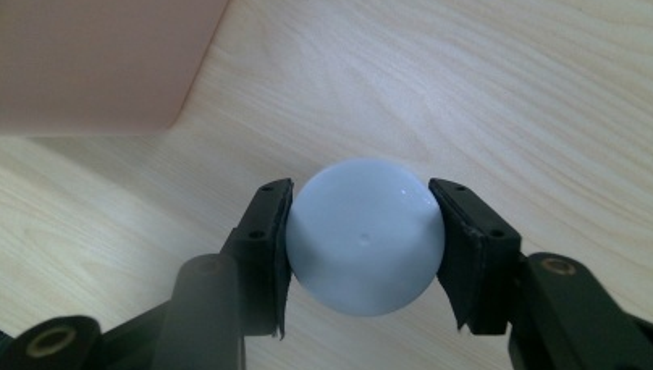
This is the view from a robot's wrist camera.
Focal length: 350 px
Q: What is the depth value of the white ball?
A: 8.6cm
